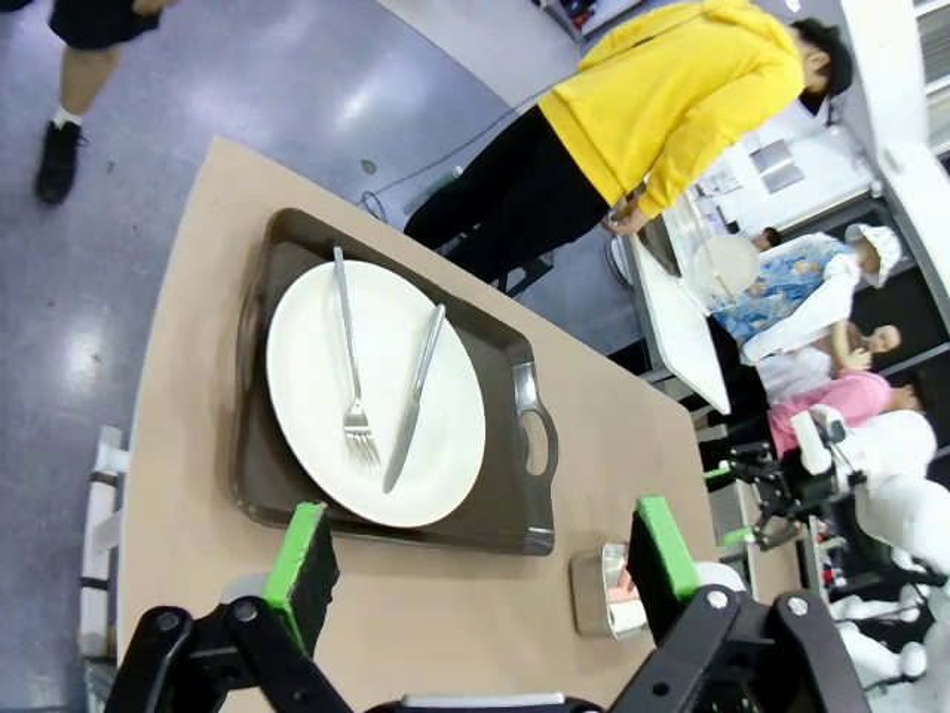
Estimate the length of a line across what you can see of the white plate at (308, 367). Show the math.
Real size ≈ 25.3 cm
Opposite edges: (308, 271), (442, 516)
Apparent size = √((442 - 308)² + (516 - 271)²) = 279 px
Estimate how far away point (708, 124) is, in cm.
91.2
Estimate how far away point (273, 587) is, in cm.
10.2
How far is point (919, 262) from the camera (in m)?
2.829
